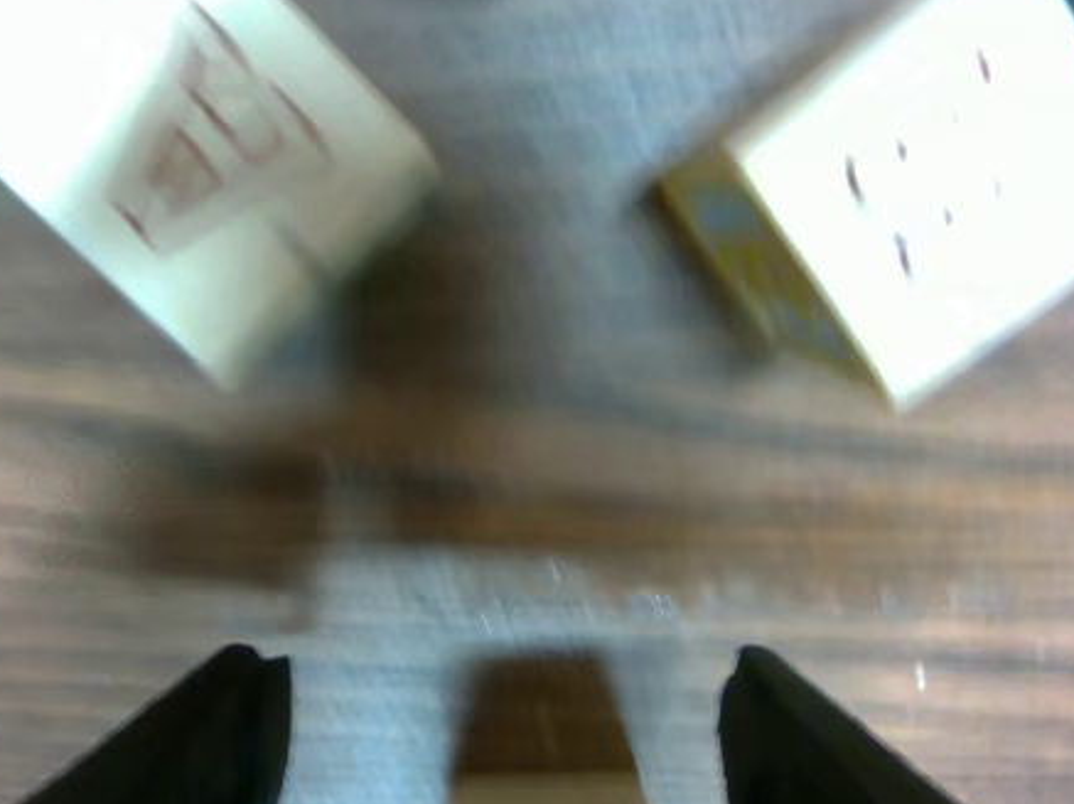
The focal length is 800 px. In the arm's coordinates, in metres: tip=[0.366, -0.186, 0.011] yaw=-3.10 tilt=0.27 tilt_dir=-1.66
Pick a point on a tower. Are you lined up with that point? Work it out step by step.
Tower: at (541, 758)
Where the gripper would land: (465, 627)
Error right in the image ~ 0.011 m
Error up in the image ~ -0.020 m
Image right, in the arm's axes = (cos(yaw), sin(yaw)) = (cos(-3.10), sin(-3.10)) = (-0.999, -0.042)
Image up, in the arm's axes = (-sin(yaw), cos(yaw)) = (0.042, -0.999)
Move = error right * image right + error up * image up = 0.011 * (-0.999, -0.042) + (-0.020) * (0.042, -0.999) = (-0.012, 0.020) m
New position = tip + move = (0.366, -0.186) + (-0.012, 0.020) = (0.354, -0.166) m
Length of the move = sqrt((-0.012)**2 + 0.020**2) = 0.023 m
Lined up (within 0.02 m)? 0.023 >= 0.02, so no
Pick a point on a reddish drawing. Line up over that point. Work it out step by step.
Reddish drawing: at (217, 148)
Where the gripper would land: (465, 627)
Error right in the image ~ -0.022 m
Error up in the image ~ 0.061 m
Image right, in the arm's axes = (cos(yaw), sin(yaw)) = (cos(-3.10), sin(-3.10)) = (-0.999, -0.042)
Image up, in the arm's axes = (-sin(yaw), cos(yaw)) = (0.042, -0.999)
Move = error right * image right + error up * image up = -0.022 * (-0.999, -0.042) + 0.061 * (0.042, -0.999) = (0.025, -0.060) m
New position = tip + move = (0.366, -0.186) + (0.025, -0.060) = (0.391, -0.246) m
Length of the move = sqrt(0.025**2 + (-0.060)**2) = 0.065 m
Lined up before the move (within 0.02 m)? 0.065 >= 0.02, so no
